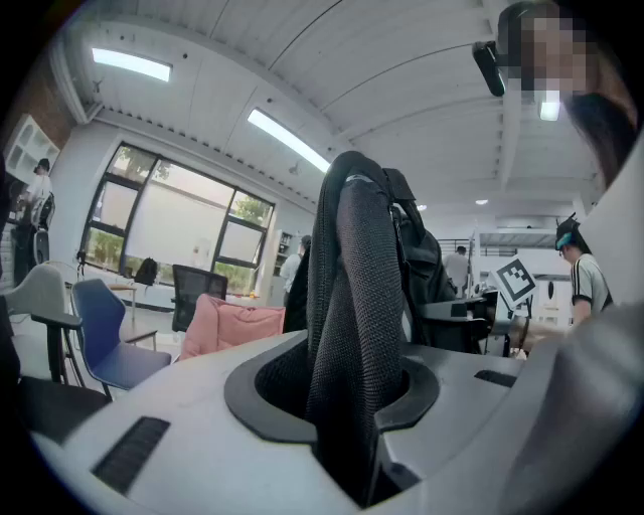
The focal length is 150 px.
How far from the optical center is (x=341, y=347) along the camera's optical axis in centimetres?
7.8

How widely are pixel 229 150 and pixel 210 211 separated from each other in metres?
1.212

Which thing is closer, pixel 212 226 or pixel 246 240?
pixel 212 226

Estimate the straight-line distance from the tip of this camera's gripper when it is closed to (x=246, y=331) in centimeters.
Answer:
86.9

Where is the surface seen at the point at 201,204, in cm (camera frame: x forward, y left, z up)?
(237.2, 236.8, 100.7)

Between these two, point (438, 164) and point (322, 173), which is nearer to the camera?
point (438, 164)

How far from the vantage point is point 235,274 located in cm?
291.0

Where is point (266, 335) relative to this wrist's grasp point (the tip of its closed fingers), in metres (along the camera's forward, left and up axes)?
(0.699, 0.355, -0.413)

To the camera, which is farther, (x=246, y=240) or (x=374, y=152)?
(x=246, y=240)

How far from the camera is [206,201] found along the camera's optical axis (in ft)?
7.987

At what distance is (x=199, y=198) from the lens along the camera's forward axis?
2335 mm

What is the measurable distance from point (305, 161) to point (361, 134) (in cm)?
107.2

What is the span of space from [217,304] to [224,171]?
2.812 meters

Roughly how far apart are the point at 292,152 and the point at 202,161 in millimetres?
1695

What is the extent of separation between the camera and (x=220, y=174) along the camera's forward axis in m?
2.402

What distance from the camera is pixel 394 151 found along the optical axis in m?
1.773

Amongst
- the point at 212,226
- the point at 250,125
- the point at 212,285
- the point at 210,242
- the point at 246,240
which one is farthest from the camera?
the point at 246,240

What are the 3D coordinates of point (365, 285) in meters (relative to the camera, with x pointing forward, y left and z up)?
(0.079, -0.022, -0.015)

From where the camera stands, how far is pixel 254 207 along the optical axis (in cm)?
314.0

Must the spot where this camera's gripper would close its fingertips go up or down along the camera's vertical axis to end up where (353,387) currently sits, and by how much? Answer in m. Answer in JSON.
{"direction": "down", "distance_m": 0.028}

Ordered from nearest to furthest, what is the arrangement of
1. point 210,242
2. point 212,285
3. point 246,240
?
point 212,285, point 210,242, point 246,240

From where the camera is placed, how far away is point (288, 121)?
1520 millimetres

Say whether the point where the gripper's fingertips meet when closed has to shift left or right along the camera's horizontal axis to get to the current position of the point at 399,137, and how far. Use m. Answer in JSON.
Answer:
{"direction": "right", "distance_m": 0.952}

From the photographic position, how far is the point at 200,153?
6.320 ft

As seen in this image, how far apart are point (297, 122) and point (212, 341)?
2338 millimetres

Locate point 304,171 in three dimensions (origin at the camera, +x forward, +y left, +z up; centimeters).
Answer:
(260.2, 38.1, 159.6)

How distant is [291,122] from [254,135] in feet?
2.294
